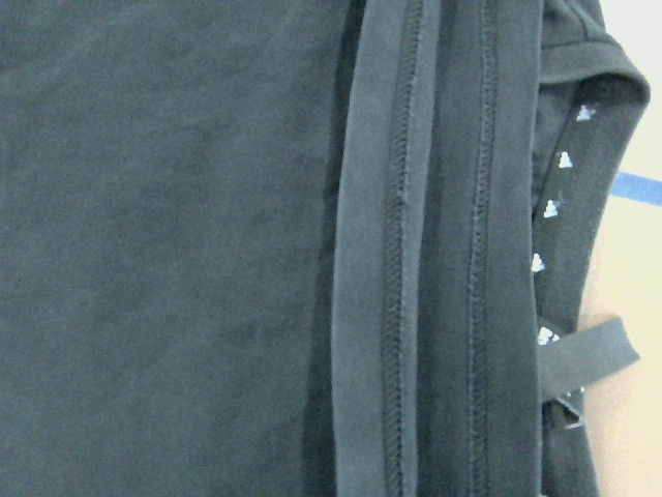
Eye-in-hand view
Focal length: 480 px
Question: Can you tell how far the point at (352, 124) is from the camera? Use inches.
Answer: About 6 in.

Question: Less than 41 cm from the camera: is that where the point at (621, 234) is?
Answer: Yes.

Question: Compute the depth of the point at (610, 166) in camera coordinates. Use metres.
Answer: Close to 0.17 m.

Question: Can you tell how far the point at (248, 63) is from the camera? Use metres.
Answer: Close to 0.17 m.

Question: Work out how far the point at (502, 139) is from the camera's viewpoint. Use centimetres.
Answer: I'd estimate 16 cm.

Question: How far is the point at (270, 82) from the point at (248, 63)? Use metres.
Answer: I get 0.01 m.

